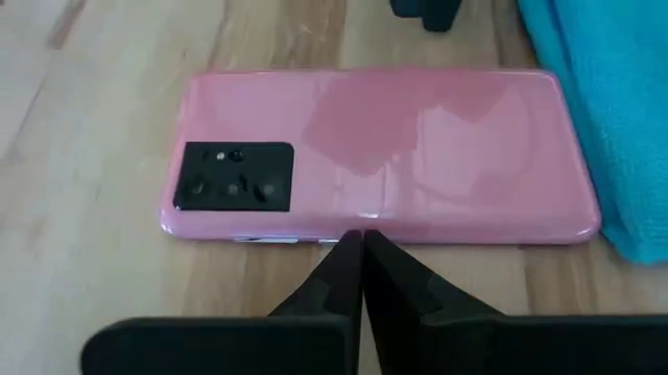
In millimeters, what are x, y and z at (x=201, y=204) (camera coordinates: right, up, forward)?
(-46, -5, 119)

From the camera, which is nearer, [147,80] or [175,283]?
[175,283]

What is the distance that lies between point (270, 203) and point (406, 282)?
62 mm

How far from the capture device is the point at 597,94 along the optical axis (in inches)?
5.04

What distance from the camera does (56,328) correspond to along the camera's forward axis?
4.32 inches

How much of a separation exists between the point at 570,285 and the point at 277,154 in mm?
108

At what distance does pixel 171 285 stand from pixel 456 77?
132 millimetres

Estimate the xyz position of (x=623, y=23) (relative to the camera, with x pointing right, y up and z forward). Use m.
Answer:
(0.120, 0.069, 0.139)

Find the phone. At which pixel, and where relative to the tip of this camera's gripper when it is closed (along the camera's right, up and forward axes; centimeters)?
[381,156], offset (0.7, 3.0, 1.4)

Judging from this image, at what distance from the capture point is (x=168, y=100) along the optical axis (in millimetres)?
145

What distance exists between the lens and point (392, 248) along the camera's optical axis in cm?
8.8

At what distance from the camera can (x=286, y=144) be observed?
0.418ft

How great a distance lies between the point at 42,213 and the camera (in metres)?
0.126

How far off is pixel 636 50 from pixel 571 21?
27mm

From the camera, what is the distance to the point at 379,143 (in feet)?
0.412

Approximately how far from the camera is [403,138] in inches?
4.96

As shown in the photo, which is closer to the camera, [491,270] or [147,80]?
[491,270]
